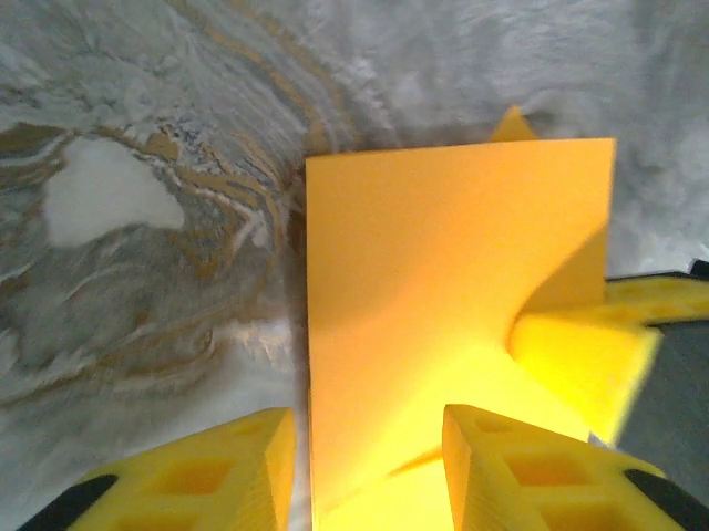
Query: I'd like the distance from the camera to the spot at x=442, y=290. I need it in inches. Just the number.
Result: 4.7
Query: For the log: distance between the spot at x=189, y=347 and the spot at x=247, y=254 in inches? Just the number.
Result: 0.9
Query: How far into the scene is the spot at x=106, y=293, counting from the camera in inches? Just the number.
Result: 3.1
